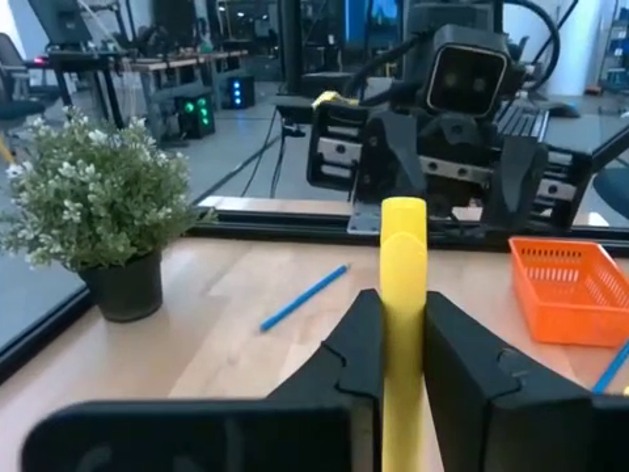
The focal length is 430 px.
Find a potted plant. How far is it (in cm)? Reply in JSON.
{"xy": [101, 210], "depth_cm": 37.4}
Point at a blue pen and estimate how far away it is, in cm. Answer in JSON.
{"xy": [340, 270], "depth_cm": 57.5}
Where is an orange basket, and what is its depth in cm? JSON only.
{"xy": [573, 270], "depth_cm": 55.0}
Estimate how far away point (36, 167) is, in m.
0.378
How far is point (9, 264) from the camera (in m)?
2.280
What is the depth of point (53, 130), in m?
0.401
